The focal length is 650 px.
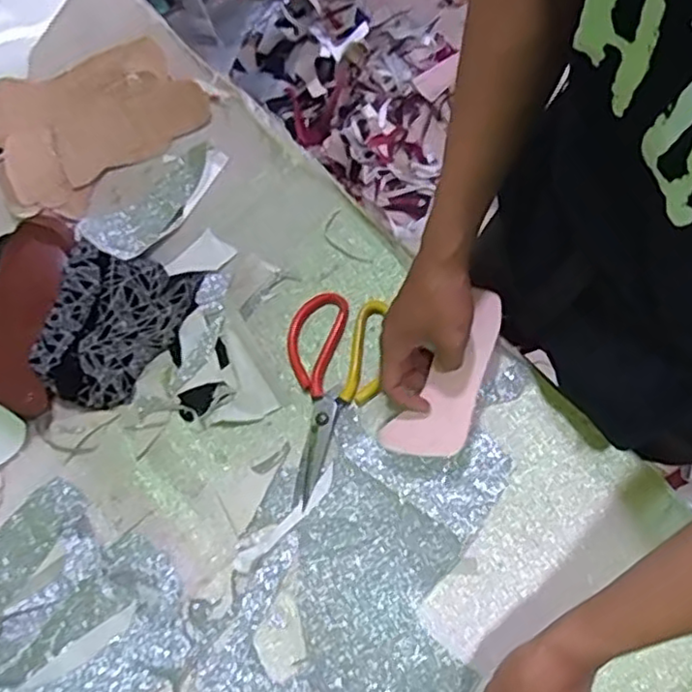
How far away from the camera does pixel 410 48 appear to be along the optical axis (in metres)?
1.681

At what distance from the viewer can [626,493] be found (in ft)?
1.895

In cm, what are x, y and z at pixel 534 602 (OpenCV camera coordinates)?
(17.3, 23.5, 56.5)

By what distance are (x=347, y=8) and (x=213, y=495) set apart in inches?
60.01

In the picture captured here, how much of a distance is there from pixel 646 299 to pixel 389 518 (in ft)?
1.040

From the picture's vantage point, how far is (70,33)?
848mm

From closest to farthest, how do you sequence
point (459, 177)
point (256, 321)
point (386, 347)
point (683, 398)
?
point (683, 398)
point (459, 177)
point (386, 347)
point (256, 321)

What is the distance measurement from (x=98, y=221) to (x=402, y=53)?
1183 mm

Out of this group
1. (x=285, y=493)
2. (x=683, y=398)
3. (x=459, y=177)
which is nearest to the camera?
(x=683, y=398)

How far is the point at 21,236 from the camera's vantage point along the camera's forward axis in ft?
2.301

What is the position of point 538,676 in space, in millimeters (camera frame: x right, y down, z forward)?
(135, 233, 431)

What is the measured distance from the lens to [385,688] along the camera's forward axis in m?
0.549

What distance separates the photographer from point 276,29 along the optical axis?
5.719 ft

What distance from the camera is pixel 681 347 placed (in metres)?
0.401

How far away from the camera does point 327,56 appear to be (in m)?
1.691

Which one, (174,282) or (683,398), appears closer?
(683,398)

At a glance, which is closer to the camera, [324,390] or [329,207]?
[324,390]

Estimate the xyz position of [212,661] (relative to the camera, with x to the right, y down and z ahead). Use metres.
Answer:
(-0.115, 0.281, 0.589)

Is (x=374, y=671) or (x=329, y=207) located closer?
(x=374, y=671)

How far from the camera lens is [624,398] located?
475 millimetres

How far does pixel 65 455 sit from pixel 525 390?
0.445m

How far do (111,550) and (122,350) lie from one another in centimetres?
19.0

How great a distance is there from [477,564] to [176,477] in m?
0.297
